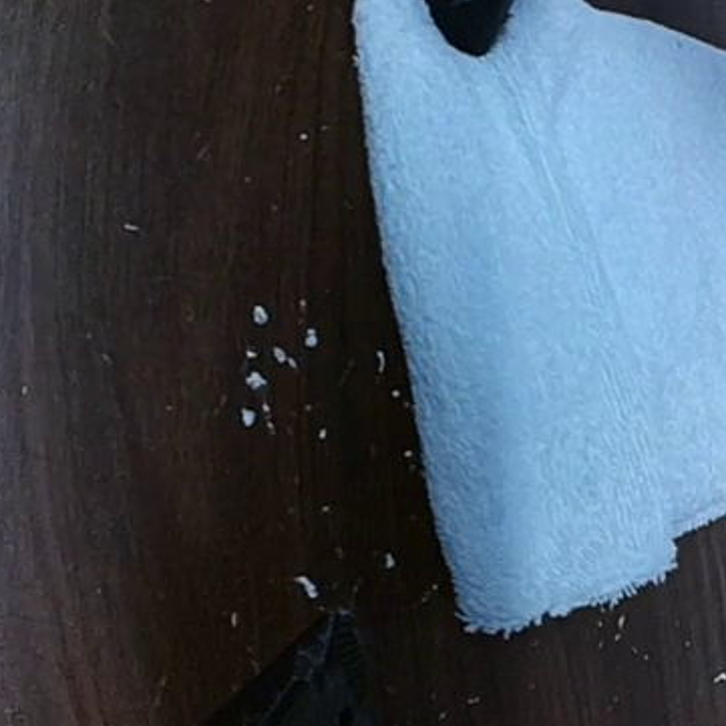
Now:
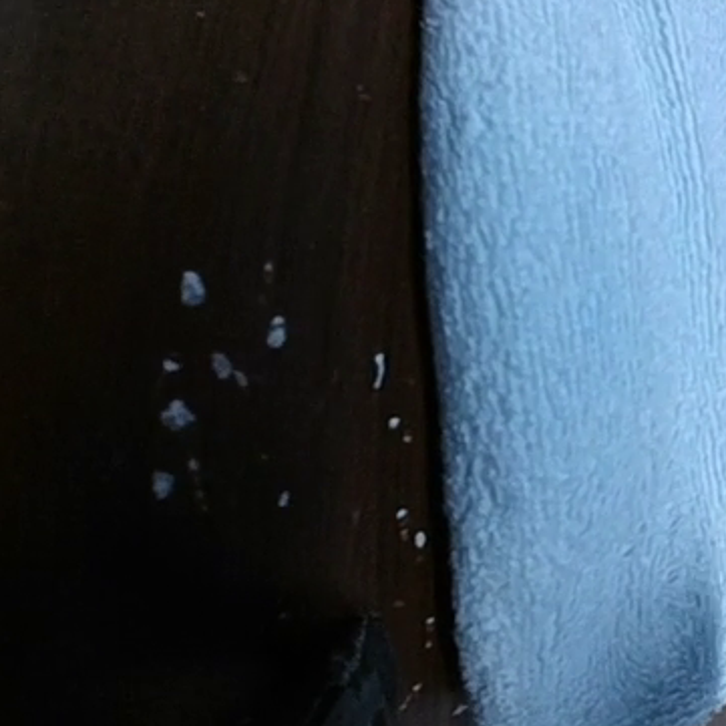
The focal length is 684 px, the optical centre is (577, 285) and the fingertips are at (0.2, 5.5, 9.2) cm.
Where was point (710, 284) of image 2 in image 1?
[634, 285]
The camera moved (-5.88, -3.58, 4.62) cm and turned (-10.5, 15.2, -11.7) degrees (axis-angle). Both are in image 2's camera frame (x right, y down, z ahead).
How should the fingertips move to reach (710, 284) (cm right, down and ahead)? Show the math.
In image 1: (634, 285)
Lens distortion: small
Corrected for the turn = (634, 285) rotated by (10.5, -15.2, 11.7) degrees = (463, 151)
Disparity in x = 463 - 710 = -247 px
Pixels from centre = 463 - 577 = -114 px
Depth = (focal length × move right - pixels from centre × move ahead) / disparity = (684 × (-5.88) - (-114) × 4.62) / (-247) = (-4021.92 - (-526.68)) / (-247) = -3495.24 / (-247) = 14.2 cm
Right of the camera = (x - centre x) × depth / focal length = (710 - 577) × 14.2 / 684 = 2.8 cm
Down from the camera = (y - centre y) × depth / focal length = (284 - 285) × 14.2 / 684 = 0.0 cm
Offset = (right, down, depth) - fingertips = (2.8, 0.0, 14.2) - (0.2, 5.5, 9.2) = (2.6, -5.5, 5.0) cm
Between the fingers? no
